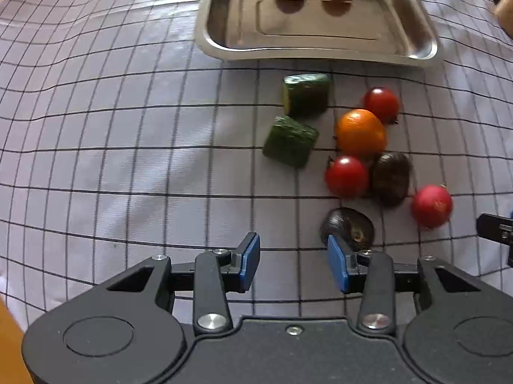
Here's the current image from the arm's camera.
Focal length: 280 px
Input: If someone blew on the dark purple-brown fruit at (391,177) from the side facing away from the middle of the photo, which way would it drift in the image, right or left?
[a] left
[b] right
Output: [a] left
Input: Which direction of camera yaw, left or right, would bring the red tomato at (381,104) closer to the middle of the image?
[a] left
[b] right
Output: [b] right
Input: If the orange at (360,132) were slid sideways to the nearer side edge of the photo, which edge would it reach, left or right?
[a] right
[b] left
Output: [a] right
